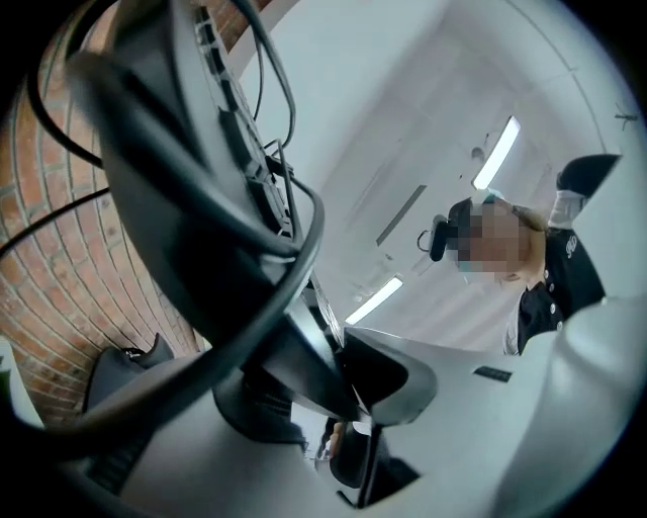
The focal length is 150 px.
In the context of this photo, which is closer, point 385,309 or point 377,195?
point 377,195

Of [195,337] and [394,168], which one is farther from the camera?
[394,168]

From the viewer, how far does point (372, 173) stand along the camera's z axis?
1.702 meters

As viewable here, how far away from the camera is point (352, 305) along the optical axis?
2.283 metres

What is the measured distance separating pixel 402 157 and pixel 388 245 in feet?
3.602

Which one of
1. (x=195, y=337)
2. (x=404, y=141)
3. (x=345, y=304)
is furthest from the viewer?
(x=345, y=304)

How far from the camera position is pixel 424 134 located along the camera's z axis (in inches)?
52.40

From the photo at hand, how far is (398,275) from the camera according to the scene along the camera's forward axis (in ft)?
6.167

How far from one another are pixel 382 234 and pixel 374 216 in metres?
0.355

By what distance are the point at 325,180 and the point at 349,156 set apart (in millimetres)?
425

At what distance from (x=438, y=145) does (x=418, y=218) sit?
3.282 ft

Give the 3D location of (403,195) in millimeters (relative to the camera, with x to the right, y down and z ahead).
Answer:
(1037, -754, 1733)

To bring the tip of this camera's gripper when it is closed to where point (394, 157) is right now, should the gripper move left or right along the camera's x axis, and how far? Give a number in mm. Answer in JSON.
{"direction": "right", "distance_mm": 868}

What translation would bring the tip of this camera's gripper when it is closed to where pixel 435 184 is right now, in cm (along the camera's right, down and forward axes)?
(141.5, -94.2, 145.6)

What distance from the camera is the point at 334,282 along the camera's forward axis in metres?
2.150

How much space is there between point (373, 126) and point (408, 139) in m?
0.447

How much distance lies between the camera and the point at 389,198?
179.0 cm

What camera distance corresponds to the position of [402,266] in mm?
1775

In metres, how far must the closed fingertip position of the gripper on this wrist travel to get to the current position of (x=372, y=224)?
2.043

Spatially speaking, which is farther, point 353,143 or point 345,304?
point 345,304

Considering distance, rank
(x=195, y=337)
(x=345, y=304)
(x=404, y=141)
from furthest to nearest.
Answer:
(x=345, y=304), (x=404, y=141), (x=195, y=337)

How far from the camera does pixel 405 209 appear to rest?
4.908ft

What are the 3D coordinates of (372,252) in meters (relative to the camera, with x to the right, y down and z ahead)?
(0.719, -0.039, 2.111)

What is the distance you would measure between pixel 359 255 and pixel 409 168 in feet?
4.406

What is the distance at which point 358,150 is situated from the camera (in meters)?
1.598

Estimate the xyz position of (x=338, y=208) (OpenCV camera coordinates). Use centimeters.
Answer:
(21.4, -61.4, 197.1)

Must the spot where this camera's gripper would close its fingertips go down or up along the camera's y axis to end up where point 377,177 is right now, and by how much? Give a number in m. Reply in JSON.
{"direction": "up", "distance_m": 1.013}
